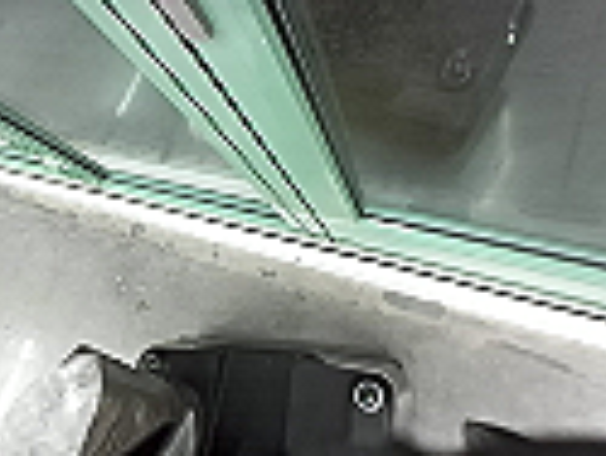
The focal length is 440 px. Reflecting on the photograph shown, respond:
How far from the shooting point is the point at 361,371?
93.8cm

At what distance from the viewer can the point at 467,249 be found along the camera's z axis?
3.217 feet

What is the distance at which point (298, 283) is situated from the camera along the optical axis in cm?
126.0

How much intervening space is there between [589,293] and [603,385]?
0.702 ft

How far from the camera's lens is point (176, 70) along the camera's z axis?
0.536m

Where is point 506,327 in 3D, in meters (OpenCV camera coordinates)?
(0.497, 0.244, 1.113)

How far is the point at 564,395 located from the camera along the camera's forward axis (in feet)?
3.453

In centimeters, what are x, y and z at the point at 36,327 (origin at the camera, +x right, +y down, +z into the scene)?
(-90.9, 34.1, 143.0)

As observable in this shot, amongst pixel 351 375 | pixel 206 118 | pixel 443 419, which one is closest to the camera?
pixel 206 118

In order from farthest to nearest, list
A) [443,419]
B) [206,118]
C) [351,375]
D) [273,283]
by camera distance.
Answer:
[273,283], [443,419], [351,375], [206,118]

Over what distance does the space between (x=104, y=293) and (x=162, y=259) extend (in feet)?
0.766

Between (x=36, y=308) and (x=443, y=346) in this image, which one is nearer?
(x=443, y=346)

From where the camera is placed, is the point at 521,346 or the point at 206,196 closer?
the point at 521,346

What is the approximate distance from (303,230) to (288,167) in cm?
47.0

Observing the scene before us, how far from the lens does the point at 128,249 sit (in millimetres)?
1435

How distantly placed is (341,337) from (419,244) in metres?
0.335

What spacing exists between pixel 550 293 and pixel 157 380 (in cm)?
93.1

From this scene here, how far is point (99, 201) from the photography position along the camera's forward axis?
1522mm

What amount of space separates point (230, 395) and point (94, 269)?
74.4cm

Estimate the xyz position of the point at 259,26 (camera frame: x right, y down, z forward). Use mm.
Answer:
(-43, -198, 427)

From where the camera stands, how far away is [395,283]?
1190mm

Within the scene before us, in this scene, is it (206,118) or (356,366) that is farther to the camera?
(356,366)

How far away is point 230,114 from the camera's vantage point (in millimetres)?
623
